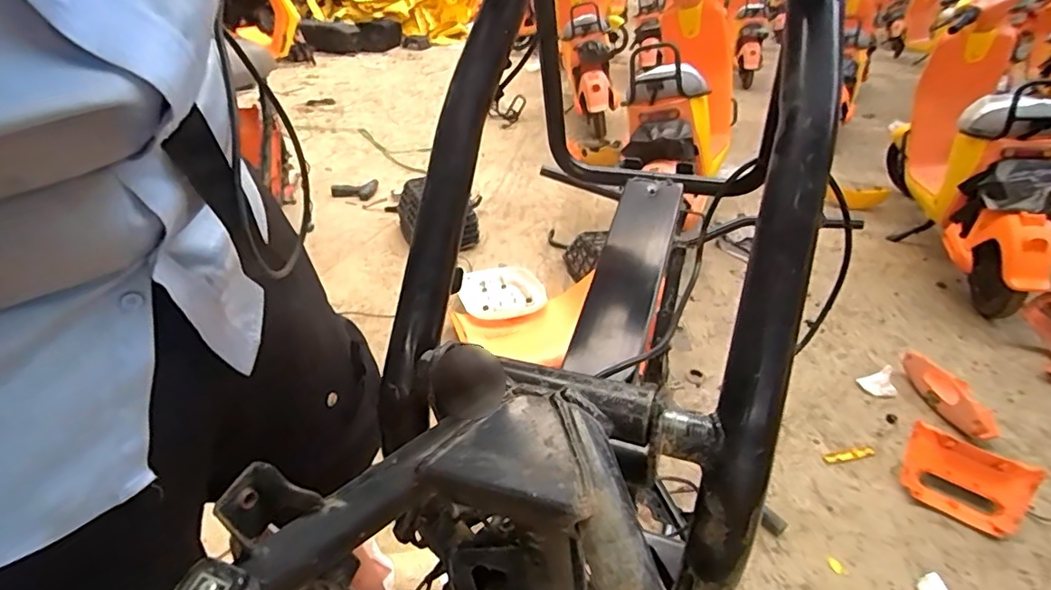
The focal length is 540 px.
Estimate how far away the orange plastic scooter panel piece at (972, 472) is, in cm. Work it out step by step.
Endpoints: (902, 456), (1031, 507)
True size ≈ 32.2 cm
Size in pixels = √((1031 - 902)² + (507 - 456)²) = 139 px
Depth = focal length × true size / size in pixels = 540 × 32.2 / 139 = 125.1 cm
